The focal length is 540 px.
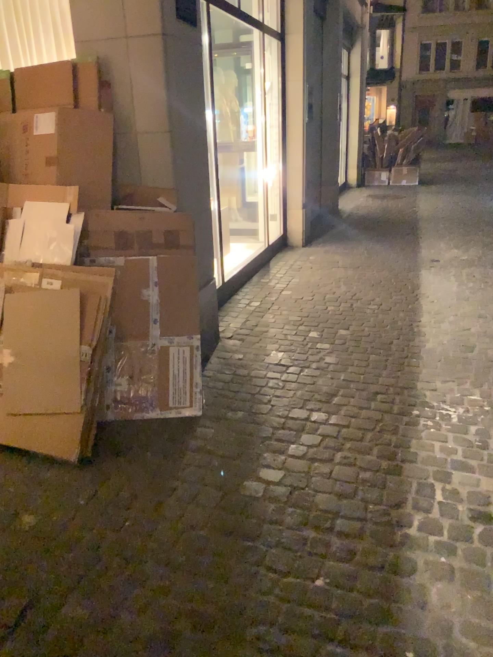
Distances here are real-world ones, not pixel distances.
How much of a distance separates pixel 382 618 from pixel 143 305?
5.64 ft

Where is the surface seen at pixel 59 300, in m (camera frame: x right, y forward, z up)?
(-0.81, 2.38, 0.09)

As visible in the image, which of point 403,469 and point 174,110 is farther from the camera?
point 174,110

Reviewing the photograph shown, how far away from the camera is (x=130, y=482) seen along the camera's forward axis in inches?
87.1

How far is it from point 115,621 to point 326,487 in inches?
36.6

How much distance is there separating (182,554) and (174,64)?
2287 mm

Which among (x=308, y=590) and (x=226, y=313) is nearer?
(x=308, y=590)

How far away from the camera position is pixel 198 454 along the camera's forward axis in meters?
2.40

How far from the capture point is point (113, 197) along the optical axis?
2861mm

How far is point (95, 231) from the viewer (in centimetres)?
273

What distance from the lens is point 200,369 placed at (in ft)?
10.3

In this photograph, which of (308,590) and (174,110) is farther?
(174,110)

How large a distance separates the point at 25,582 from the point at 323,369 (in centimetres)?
195

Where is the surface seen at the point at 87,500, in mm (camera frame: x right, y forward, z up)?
(-614, 2109, -696)

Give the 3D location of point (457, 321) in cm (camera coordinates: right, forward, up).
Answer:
(153, 394, 0)

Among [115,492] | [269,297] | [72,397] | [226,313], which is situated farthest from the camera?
[269,297]

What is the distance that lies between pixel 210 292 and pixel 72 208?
3.67ft

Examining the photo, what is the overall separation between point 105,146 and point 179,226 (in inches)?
21.9

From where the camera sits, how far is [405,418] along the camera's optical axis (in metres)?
2.65

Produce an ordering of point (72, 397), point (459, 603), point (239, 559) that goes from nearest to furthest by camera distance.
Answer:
point (459, 603), point (239, 559), point (72, 397)

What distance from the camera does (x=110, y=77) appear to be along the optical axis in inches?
109

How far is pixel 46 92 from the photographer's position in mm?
2842

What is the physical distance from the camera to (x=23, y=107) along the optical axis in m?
2.89
